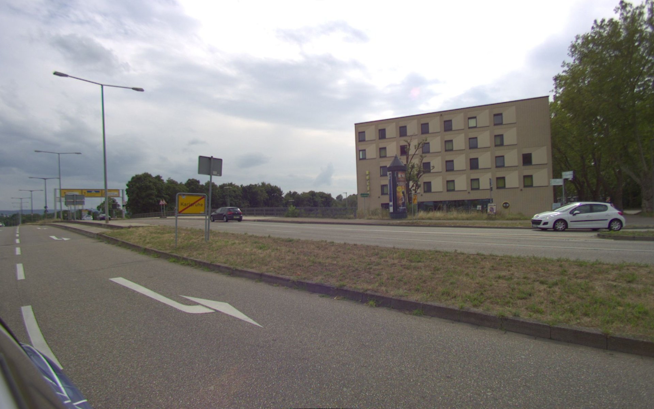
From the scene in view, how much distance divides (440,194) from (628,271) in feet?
145

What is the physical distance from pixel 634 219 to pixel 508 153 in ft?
99.9

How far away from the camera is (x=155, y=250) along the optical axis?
1097 centimetres

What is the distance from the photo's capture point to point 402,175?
28847 millimetres

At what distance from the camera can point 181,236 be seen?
1421 centimetres

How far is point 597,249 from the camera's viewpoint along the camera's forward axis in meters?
8.99

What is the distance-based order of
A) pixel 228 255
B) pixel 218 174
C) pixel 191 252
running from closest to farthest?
pixel 228 255 → pixel 191 252 → pixel 218 174

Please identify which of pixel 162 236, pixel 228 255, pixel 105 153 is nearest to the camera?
pixel 228 255

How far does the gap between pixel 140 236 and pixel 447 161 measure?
4203 cm

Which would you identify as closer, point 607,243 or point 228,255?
point 228,255

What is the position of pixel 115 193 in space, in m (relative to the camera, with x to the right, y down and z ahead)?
(-46.87, -2.09, 77.23)

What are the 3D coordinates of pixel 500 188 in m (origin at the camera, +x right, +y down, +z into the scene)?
(23.60, -1.96, 44.99)

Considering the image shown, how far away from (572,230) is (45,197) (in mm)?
96346

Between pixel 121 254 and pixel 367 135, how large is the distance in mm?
44683

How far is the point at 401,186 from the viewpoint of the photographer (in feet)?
94.5

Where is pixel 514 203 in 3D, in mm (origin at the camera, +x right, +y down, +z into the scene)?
(25015, 44, 44246)

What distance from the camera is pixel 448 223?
74.4 ft

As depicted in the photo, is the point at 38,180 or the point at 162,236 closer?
the point at 162,236

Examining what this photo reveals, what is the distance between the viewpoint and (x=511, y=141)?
44423 millimetres

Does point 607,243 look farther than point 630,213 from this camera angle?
No

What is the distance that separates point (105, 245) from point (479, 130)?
45.2 metres

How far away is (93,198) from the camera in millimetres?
74404

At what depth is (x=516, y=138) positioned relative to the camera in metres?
44.2
